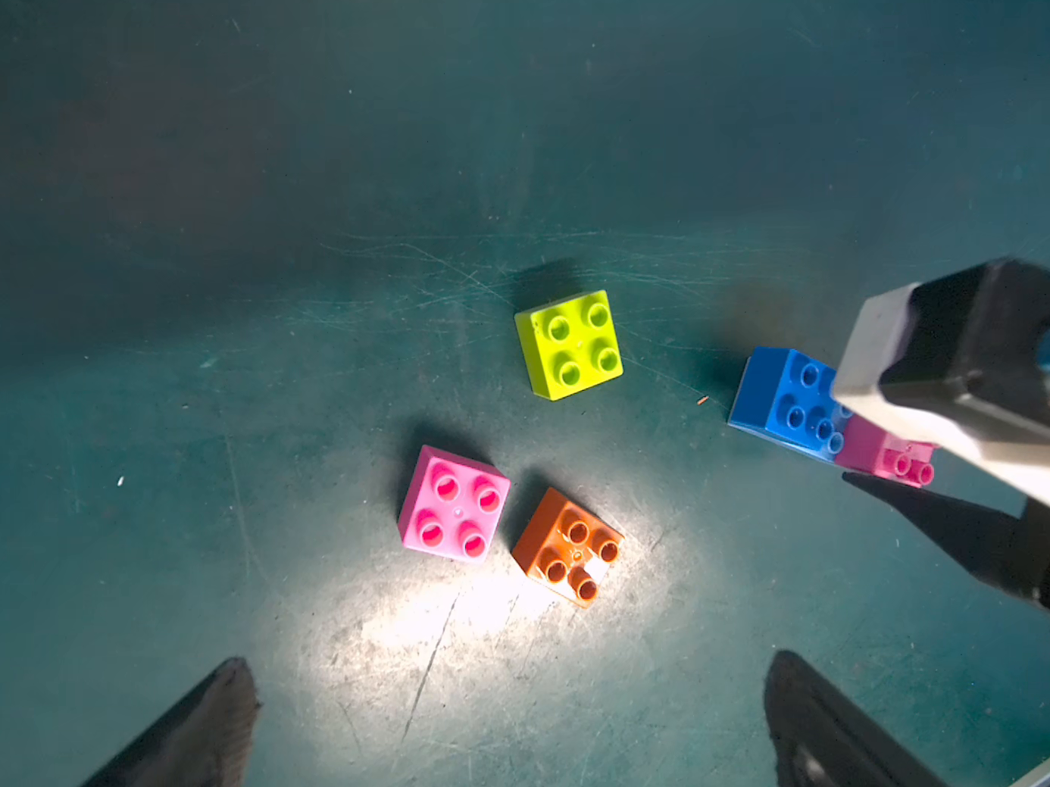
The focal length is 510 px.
<question>Am I right that the orange brick at column 566, row 546 is wider than 1.8 cm?</question>
<answer>Yes.</answer>
<question>Estimate the real-world distance between the lime green brick at column 569, row 343 and the pink brick at column 456, row 504. Report lengths in cm.</question>
<answer>6.7 cm.</answer>
